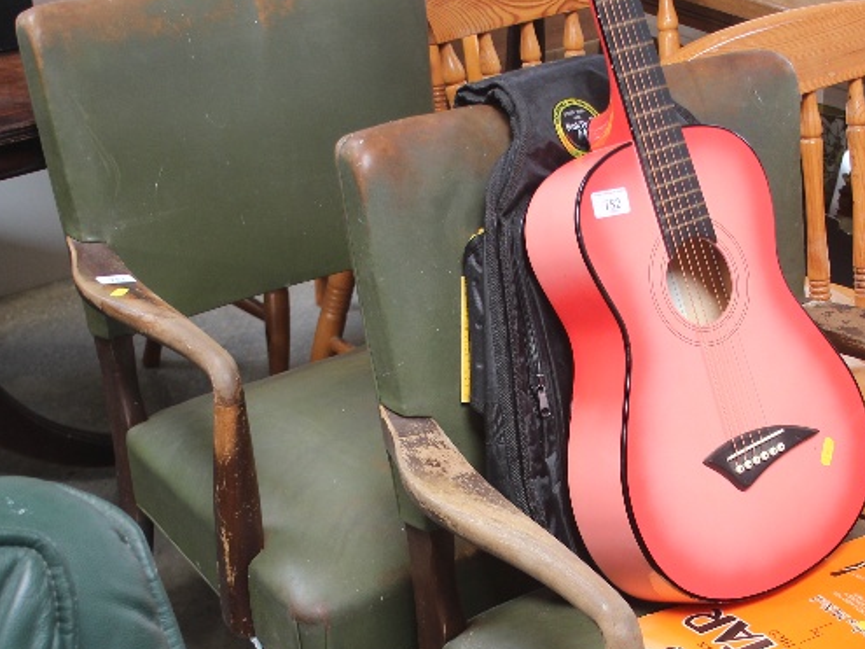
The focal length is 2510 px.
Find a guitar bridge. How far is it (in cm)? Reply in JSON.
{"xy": [755, 452], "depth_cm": 258.1}
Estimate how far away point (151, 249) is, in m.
2.94
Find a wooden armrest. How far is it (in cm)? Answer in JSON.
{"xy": [586, 595], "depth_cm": 227.5}
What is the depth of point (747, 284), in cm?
262.8
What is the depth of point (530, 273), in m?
2.54
